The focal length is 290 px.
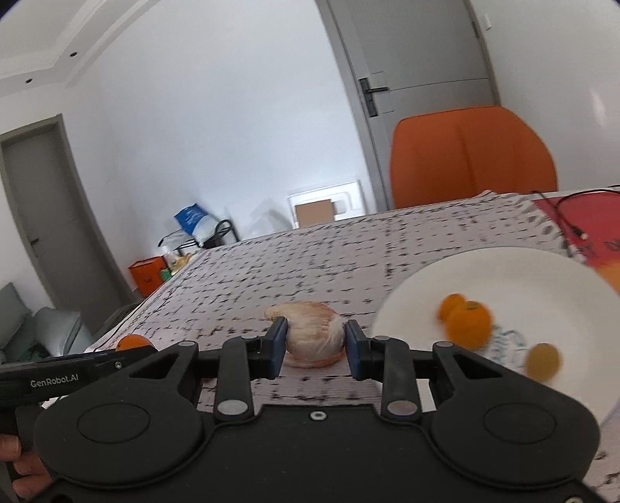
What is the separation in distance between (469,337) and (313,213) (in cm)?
163.3

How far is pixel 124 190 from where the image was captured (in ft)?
6.840

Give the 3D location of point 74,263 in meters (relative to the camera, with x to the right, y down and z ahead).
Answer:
(-2.185, 0.072, 1.907)

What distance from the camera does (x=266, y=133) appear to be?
1666mm

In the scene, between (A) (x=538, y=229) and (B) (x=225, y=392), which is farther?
(A) (x=538, y=229)

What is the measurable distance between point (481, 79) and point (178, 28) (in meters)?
2.008

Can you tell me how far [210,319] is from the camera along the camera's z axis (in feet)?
1.123

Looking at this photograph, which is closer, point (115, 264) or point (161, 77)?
point (161, 77)

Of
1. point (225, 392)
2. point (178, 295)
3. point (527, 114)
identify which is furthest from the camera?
point (527, 114)

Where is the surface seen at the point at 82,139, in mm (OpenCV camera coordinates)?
(-2274, -1127, 1919)

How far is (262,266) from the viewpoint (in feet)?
1.492

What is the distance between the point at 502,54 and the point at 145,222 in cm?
283.6

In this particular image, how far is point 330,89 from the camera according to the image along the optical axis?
1.461 metres

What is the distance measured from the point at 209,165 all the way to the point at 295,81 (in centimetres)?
82.8

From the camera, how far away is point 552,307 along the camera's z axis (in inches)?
7.12

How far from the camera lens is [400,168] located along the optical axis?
64.7 centimetres

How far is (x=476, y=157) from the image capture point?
0.658 m

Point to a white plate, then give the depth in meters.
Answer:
(542,278), 0.200 meters

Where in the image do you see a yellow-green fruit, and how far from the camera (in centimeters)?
(543, 361), 13.6 centimeters

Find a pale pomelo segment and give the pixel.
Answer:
[310, 332]
